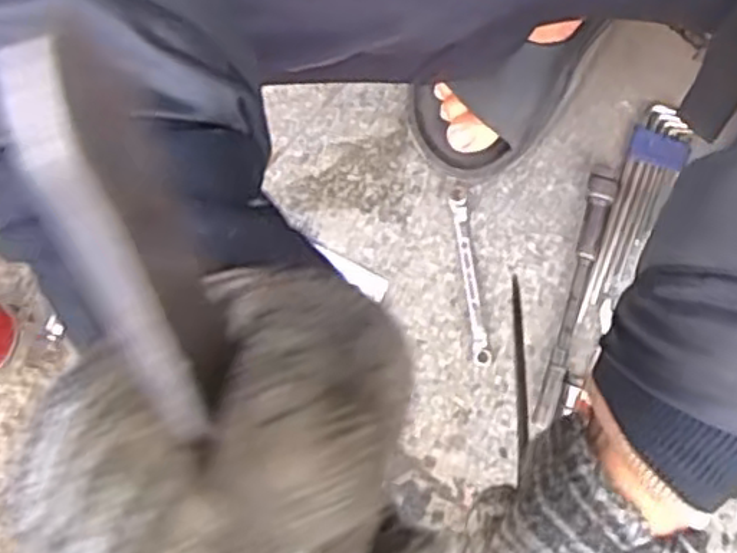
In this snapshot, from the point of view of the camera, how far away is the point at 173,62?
247 millimetres

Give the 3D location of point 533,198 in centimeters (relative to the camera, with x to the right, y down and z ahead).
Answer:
(13.3, -6.3, 67.0)

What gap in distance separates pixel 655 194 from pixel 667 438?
0.399 m

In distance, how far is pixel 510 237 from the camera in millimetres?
669

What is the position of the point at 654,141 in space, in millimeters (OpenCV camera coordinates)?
(227, -107, 650)

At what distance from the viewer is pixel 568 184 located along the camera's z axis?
2.189 ft

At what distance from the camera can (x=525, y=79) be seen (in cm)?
61.1

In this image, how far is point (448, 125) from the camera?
65.9cm

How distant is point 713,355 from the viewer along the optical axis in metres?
0.285

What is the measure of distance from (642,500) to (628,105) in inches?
17.47

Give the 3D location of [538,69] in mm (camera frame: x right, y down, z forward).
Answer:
(125, -151, 601)

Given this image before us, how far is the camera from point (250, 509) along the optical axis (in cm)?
14.3

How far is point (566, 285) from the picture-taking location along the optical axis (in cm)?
65.8

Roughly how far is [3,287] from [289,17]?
42.3 centimetres

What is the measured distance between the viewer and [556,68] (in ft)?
1.983
